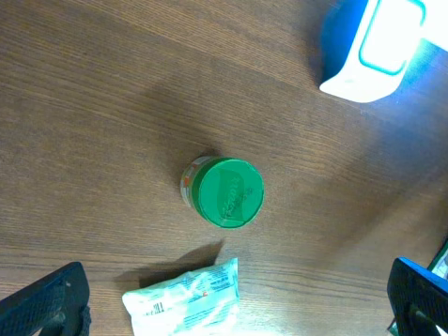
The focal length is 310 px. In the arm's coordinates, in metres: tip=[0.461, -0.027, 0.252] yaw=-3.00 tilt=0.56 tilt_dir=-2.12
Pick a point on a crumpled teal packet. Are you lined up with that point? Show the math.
Crumpled teal packet: pixel (185, 297)
Spot straight below the gripper: (151, 192)
Offset right in the image ≈ 0.033 m
Offset up in the image ≈ -0.113 m
Image right, in the arm's axes = (cos(yaw), sin(yaw)) = (cos(-3.00), sin(-3.00)) = (-0.990, -0.141)
Image up, in the arm's axes = (-sin(yaw), cos(yaw)) = (0.141, -0.990)
Move = offset right · image right + offset up · image up = 0.033 · (-0.990, -0.141) + (-0.113) · (0.141, -0.990) = (-0.049, 0.107) m
New position = tip + move = (0.461, -0.027) + (-0.049, 0.107) = (0.412, 0.080) m
Length of the move = √((-0.049)² + 0.107²) = 0.118 m
Lined up (within 0.02 m)? 0.118 ≥ 0.02, so no
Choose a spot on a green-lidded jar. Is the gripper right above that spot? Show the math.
Green-lidded jar: pixel (227, 191)
Spot straight below the gripper: (151, 192)
Offset right in the image ≈ 0.060 m
Offset up in the image ≈ 0.008 m
Image right, in the arm's axes = (cos(yaw), sin(yaw)) = (cos(-3.00), sin(-3.00)) = (-0.990, -0.141)
Image up, in the arm's axes = (-sin(yaw), cos(yaw)) = (0.141, -0.990)
Move = offset right · image right + offset up · image up = 0.060 · (-0.990, -0.141) + 0.008 · (0.141, -0.990) = (-0.058, -0.016) m
New position = tip + move = (0.461, -0.027) + (-0.058, -0.016) = (0.403, -0.043) m
Length of the move = √((-0.058)² + (-0.016)²) = 0.060 m
Lined up (within 0.02 m)? 0.060 ≥ 0.02, so no
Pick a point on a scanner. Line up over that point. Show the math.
Scanner: pixel (373, 47)
Spot straight below the gripper: (151, 192)
Offset right in the image ≈ 0.239 m
Offset up in the image ≈ 0.170 m
Image right, in the arm's axes = (cos(yaw), sin(yaw)) = (cos(-3.00), sin(-3.00)) = (-0.990, -0.141)
Image up, in the arm's axes = (-sin(yaw), cos(yaw)) = (0.141, -0.990)
Move = offset right · image right + offset up · image up = 0.239 · (-0.990, -0.141) + 0.170 · (0.141, -0.990) = (-0.213, -0.202) m
New position = tip + move = (0.461, -0.027) + (-0.213, -0.202) = (0.248, -0.229) m
Length of the move = √((-0.213)² + (-0.202)²) = 0.294 m
Lined up before moving (within 0.02 m)? 0.294 ≥ 0.02, so no
